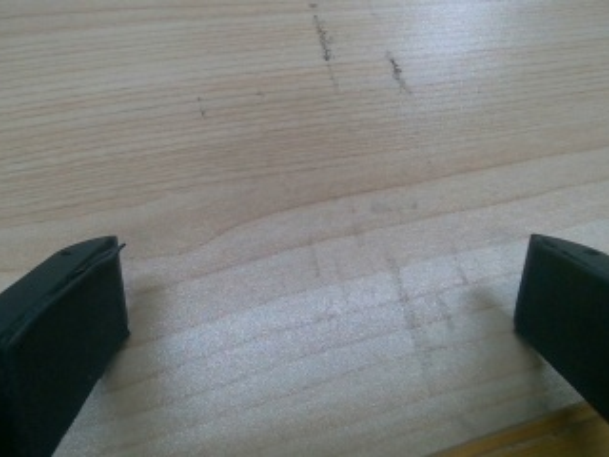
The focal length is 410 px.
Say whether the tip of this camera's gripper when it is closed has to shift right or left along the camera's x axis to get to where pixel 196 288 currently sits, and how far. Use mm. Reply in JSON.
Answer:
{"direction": "left", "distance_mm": 29}

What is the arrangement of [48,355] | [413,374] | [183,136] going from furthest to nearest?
1. [183,136]
2. [413,374]
3. [48,355]

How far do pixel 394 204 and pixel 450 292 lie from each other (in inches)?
1.07

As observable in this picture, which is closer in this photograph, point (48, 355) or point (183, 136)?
point (48, 355)

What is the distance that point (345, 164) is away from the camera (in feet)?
0.398

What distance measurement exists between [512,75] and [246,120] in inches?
3.50

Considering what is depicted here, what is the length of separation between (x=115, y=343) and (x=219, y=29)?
0.367 ft

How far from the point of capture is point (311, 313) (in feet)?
0.333

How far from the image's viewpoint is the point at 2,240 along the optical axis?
0.343 ft

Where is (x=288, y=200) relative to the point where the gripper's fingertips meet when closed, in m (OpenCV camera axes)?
(-0.006, -0.015, 0.001)

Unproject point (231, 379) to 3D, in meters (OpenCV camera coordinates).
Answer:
(-0.017, 0.035, 0.093)

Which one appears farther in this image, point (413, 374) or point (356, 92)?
point (356, 92)

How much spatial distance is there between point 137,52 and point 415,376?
131 mm

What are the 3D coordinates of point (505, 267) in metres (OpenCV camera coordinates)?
(0.052, 0.010, 0.110)

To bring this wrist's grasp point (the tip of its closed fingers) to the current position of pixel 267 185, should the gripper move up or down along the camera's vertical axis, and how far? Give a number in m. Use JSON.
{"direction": "up", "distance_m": 0.020}

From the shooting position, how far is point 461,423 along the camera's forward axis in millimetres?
93

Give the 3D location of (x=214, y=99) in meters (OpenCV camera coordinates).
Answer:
(-0.029, -0.041, 0.129)

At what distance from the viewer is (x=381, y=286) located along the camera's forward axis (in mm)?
106

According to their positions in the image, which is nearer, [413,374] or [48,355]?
[48,355]

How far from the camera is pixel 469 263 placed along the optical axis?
0.360 ft

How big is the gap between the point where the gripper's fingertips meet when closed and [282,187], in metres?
0.021

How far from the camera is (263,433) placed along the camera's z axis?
8.9cm

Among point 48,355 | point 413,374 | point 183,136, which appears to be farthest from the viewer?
point 183,136

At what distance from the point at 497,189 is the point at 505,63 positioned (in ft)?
0.166

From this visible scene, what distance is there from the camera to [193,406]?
0.296 feet

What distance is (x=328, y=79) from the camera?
135 mm

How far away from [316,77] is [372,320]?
0.080 metres
